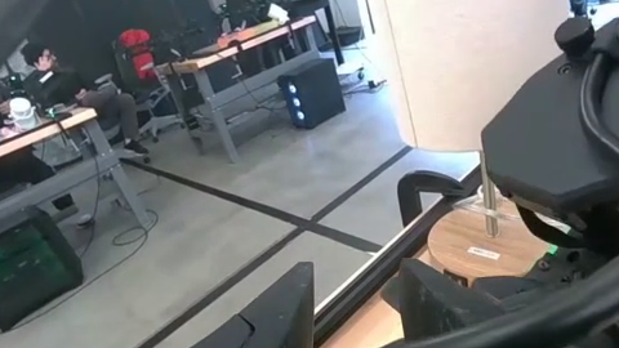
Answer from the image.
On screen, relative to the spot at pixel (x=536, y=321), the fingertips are higher.
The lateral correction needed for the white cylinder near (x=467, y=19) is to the right.
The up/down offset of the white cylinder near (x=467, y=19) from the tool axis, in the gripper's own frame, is 8cm up.
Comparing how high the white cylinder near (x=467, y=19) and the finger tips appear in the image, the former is higher.
